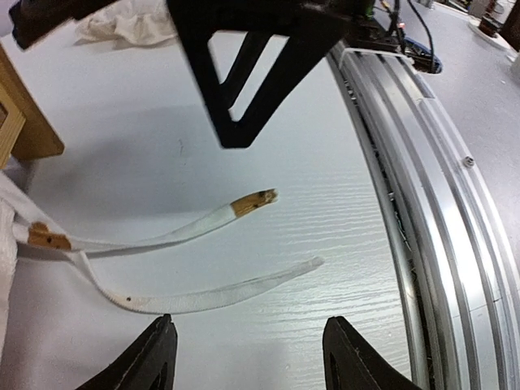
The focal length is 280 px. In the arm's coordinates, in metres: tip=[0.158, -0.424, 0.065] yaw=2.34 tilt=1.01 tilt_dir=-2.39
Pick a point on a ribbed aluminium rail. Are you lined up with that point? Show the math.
Ribbed aluminium rail: pixel (439, 203)
Going straight down, the gripper lands at: (248, 338)
Error right in the picture ≈ 0.147 m
Error up in the picture ≈ 0.083 m
Picture right, in the arm's axes = (cos(yaw), sin(yaw)) = (cos(2.34), sin(2.34)) = (-0.696, 0.718)
Picture up, in the arm's axes = (-sin(yaw), cos(yaw)) = (-0.718, -0.696)
Move = error right × picture right + error up × picture up = 0.147 × (-0.696, 0.718) + 0.083 × (-0.718, -0.696) = (-0.162, 0.048) m
Goal = tip + move = (0.158, -0.424) + (-0.162, 0.048) = (-0.004, -0.376) m
Length of the move = √((-0.162)² + 0.048²) = 0.169 m
Lined up (within 0.02 m)? 0.169 ≥ 0.02, so no
